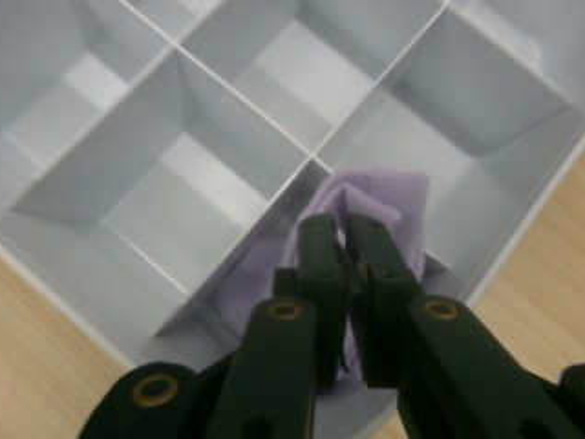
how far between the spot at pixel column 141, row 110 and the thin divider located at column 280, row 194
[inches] About 2.5in apart.
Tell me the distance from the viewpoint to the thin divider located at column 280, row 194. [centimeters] About 12.8cm.
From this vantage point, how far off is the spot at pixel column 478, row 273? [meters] 0.110m, roughly.
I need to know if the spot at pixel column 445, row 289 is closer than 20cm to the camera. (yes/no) yes
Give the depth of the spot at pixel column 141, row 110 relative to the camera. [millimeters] Maybe 147mm.
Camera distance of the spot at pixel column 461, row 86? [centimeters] Roughly 17.0cm.
